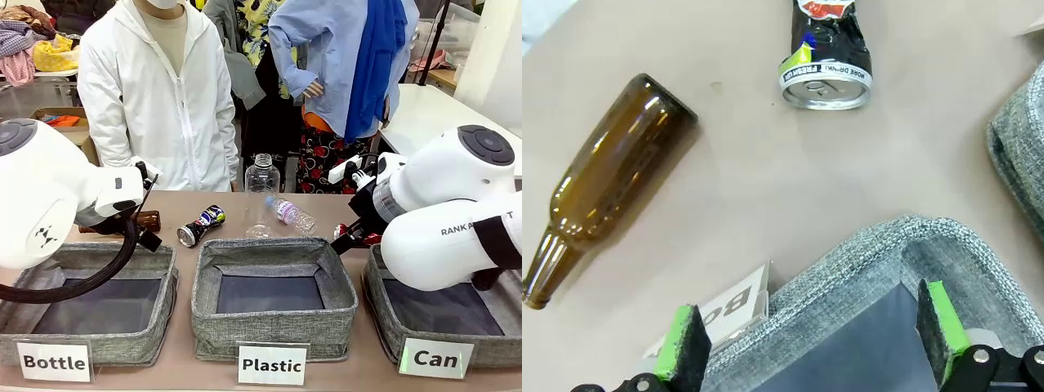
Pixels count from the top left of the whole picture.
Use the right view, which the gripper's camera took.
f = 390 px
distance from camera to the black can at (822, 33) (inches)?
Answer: 8.2
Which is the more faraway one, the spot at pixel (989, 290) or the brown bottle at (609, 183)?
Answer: brown bottle at (609, 183)
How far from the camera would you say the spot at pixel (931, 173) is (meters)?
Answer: 0.239
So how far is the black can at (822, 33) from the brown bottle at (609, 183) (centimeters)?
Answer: 15.9
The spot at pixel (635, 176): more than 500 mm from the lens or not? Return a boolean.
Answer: False
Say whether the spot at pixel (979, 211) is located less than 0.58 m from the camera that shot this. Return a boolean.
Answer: True
